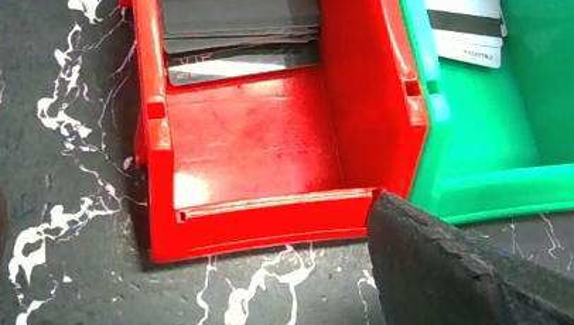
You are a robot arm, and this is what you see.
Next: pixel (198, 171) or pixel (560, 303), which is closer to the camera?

pixel (560, 303)

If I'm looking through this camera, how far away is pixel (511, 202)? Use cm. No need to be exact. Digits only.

32

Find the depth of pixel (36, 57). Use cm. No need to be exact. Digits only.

31

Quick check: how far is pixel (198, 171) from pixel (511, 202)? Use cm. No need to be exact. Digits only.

16

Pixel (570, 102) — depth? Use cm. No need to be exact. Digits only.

35

